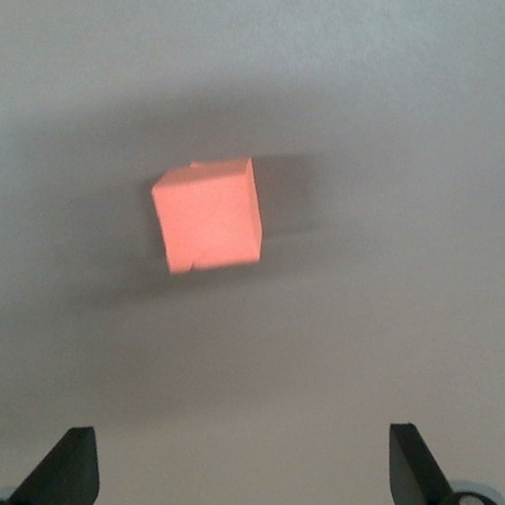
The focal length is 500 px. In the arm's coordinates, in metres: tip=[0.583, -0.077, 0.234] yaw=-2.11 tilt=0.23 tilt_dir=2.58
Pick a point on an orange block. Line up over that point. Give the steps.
Orange block: pixel (206, 206)
Spot straight below the gripper: (259, 248)
Gap right in the picture ~ -0.035 m
Gap up in the picture ~ 0.029 m
Picture right, in the arm's axes = (cos(yaw), sin(yaw)) = (cos(-2.11), sin(-2.11)) = (-0.513, -0.858)
Picture up, in the arm's axes = (-sin(yaw), cos(yaw)) = (0.858, -0.513)
Move = gap right * picture right + gap up * picture up = -0.035 * (-0.513, -0.858) + 0.029 * (0.858, -0.513) = (0.043, 0.015) m
Goal = tip + move = (0.583, -0.077) + (0.043, 0.015) = (0.626, -0.062) m
Length of the move = sqrt(0.043**2 + 0.015**2) = 0.046 m
Already lined up (within 0.02 m)? 0.046 >= 0.02, so no
